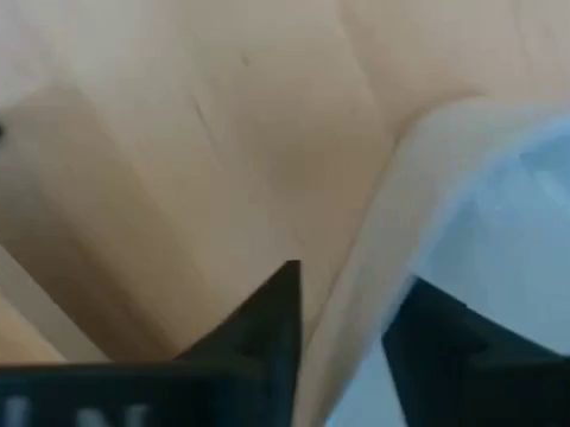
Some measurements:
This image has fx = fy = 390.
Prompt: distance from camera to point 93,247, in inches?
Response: I'd estimate 6.4 in.

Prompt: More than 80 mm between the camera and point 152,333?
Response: yes

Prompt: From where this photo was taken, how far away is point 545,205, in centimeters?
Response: Roughly 12.0 cm from the viewpoint.

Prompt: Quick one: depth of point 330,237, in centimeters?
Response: Depth: 14.1 cm.

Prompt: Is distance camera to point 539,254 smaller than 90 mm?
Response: no

